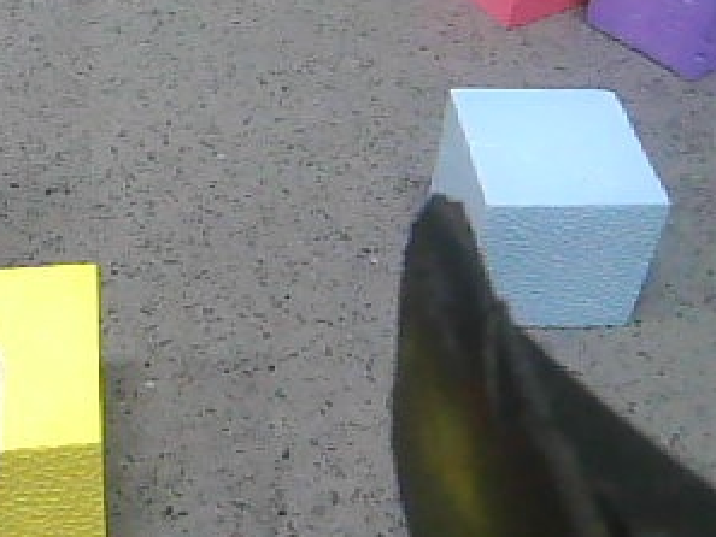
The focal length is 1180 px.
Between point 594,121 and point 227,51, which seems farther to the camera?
point 227,51

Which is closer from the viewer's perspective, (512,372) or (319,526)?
(512,372)

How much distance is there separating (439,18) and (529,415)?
18.92 inches

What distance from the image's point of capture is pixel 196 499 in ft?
1.194

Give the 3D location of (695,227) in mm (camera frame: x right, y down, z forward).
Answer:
(128, -17, 475)

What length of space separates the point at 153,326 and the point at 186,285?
22 mm

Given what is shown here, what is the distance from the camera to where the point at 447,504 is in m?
0.110

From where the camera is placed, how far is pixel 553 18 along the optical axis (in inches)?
22.31

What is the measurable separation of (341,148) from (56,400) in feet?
0.677

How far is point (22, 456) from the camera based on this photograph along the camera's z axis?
0.300 meters

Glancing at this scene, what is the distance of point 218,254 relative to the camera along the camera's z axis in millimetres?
434

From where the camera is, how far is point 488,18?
1.841 ft

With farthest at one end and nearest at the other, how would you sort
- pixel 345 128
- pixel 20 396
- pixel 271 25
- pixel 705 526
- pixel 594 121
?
pixel 271 25
pixel 345 128
pixel 594 121
pixel 20 396
pixel 705 526

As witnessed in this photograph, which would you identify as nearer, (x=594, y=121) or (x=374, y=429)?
(x=374, y=429)

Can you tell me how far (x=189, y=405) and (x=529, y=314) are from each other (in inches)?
4.79

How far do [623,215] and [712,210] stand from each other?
0.342 ft

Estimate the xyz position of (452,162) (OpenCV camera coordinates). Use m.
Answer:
(0.033, -0.037, 0.423)

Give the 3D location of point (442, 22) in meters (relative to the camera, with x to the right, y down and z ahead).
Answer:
(0.040, -0.115, 0.554)

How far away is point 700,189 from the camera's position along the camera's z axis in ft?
1.611

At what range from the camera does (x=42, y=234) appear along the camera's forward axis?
16.93 inches

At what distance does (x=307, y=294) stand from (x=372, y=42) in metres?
0.160

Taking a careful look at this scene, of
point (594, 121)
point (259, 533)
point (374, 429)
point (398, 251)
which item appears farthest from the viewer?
point (398, 251)

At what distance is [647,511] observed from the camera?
8.3 centimetres
